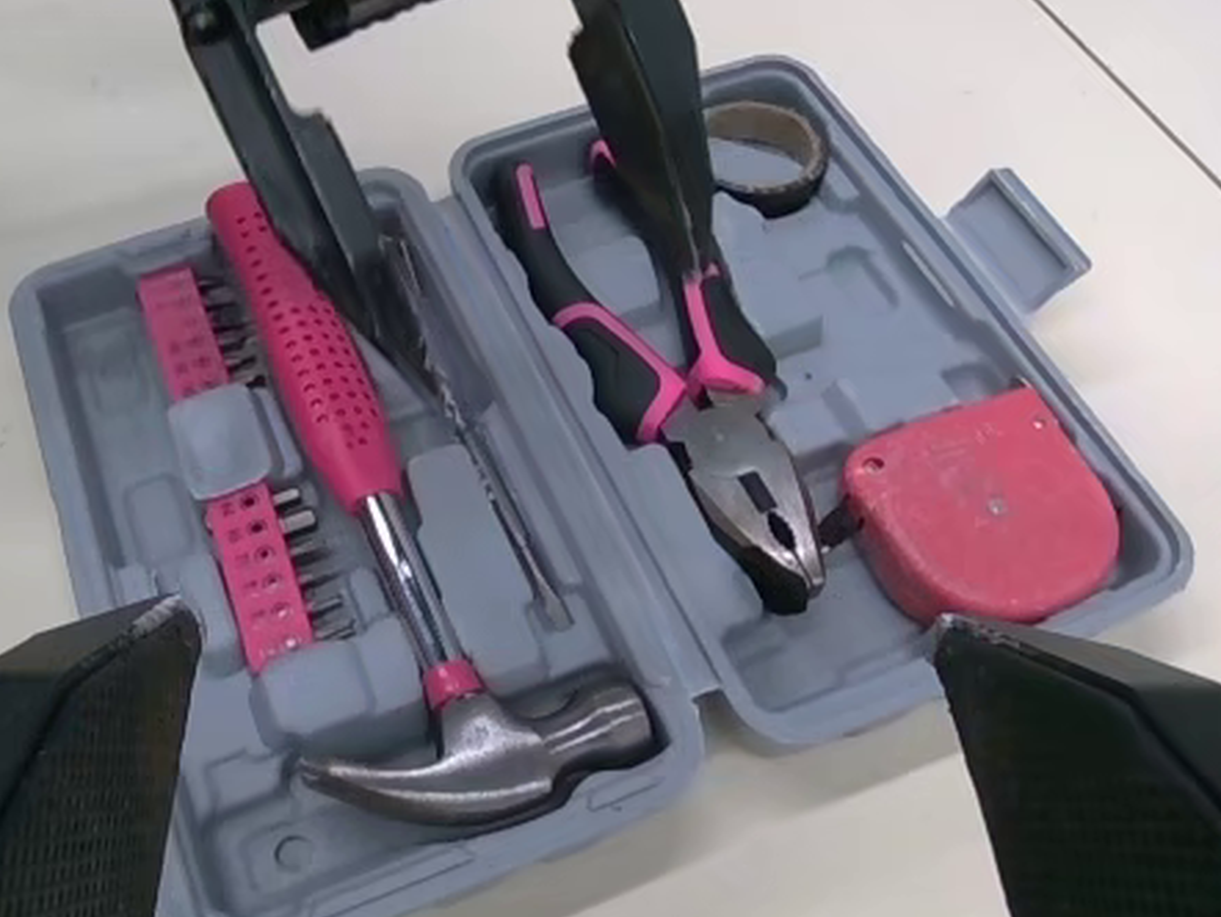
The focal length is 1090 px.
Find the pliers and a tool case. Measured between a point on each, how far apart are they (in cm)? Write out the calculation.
Pliers: pixel (700, 410), depth ≈ 27.4 cm
Tool case: pixel (890, 307), depth ≈ 29.9 cm
Gap in the image plane ≈ 6.7 cm
Depth gap = 29.9 − 27.4 = 2.5 cm
Straight-line distance = √(gap in the image plane² + depth gap²) = √(6.7² + 2.5²) = 7.2 cm
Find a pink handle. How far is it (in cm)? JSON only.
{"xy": [327, 390], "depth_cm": 27.5}
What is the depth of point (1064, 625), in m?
0.242
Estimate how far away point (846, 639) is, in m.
0.256
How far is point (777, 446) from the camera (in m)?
0.269
